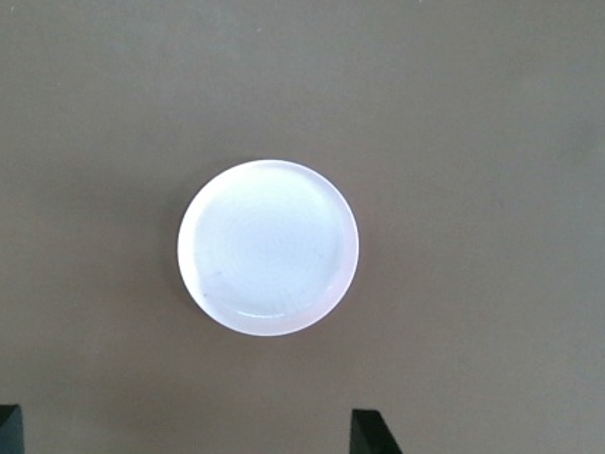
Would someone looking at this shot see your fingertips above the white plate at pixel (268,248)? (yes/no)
No.

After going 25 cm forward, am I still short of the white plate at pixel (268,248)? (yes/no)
Yes.

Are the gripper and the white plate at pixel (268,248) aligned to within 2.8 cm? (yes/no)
No.

